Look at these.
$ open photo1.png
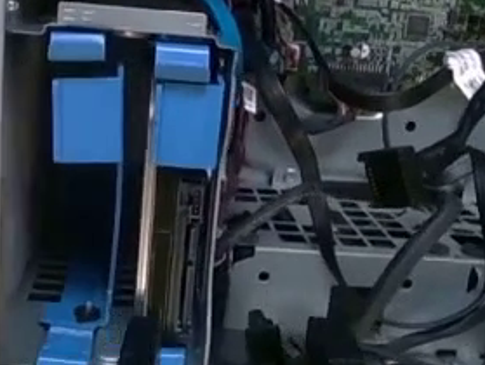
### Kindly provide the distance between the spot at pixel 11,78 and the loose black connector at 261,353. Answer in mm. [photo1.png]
105 mm.

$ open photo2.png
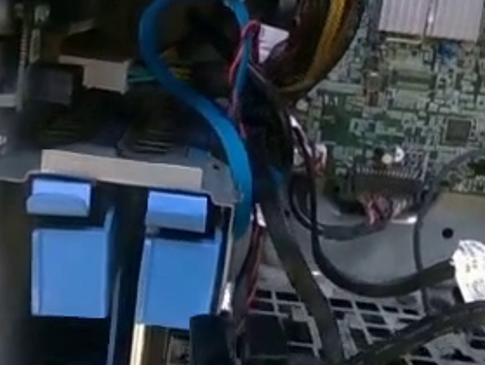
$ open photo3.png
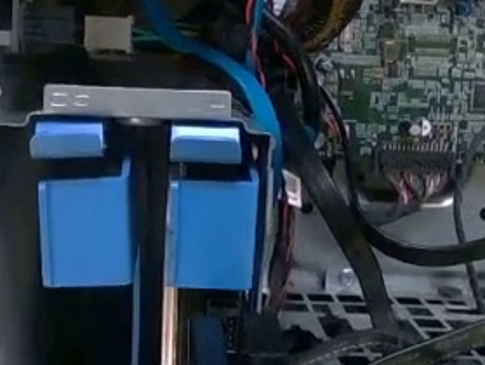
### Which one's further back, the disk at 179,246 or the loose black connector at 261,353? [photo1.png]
The disk.

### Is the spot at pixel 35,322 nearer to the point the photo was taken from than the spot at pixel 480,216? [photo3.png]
Yes.

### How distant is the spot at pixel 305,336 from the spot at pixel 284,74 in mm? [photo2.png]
123 mm.

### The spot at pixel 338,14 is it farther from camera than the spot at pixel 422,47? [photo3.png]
No.

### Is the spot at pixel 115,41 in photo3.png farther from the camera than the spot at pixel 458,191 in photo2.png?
No.

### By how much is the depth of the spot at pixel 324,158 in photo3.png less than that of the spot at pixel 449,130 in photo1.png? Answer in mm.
78 mm.

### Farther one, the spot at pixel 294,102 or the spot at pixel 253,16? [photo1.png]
The spot at pixel 294,102.

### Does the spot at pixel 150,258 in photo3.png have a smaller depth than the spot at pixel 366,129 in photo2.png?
Yes.

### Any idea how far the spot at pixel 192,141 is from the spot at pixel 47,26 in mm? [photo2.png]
61 mm.

